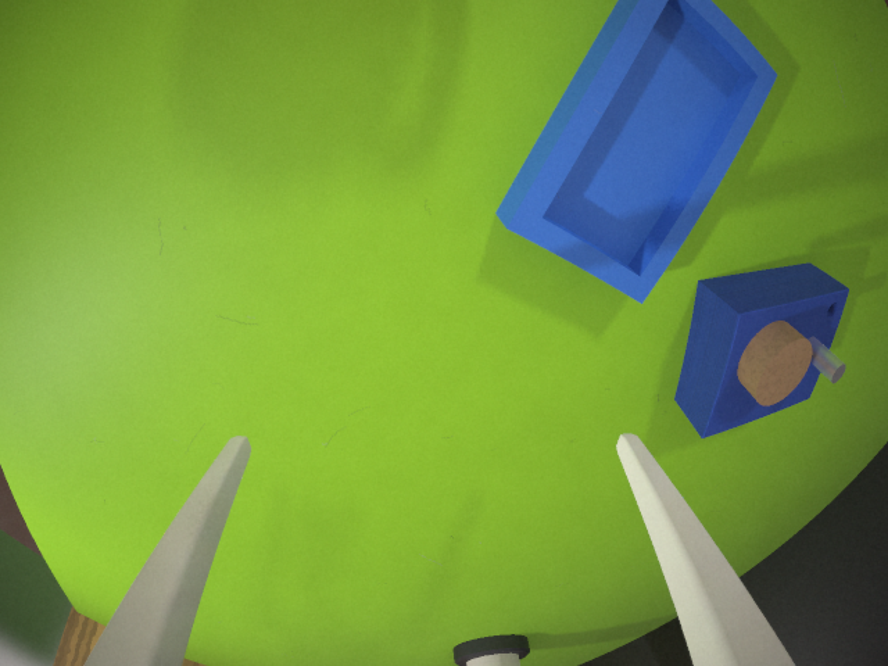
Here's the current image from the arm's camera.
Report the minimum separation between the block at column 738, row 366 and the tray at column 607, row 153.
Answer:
34 mm.
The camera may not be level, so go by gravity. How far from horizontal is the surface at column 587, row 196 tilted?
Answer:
0°.
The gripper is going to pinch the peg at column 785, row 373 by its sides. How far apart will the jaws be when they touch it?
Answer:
34 mm.
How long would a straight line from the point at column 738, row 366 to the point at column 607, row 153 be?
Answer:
104 mm.
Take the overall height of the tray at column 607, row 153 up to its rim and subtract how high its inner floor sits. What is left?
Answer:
10 mm.
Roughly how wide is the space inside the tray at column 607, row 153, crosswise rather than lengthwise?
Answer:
43 mm.
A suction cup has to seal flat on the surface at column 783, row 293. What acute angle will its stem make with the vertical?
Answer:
90°.
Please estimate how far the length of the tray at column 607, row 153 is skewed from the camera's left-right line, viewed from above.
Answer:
63°.
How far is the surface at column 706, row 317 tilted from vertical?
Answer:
0°.
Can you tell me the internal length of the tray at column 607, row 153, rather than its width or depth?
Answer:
88 mm.
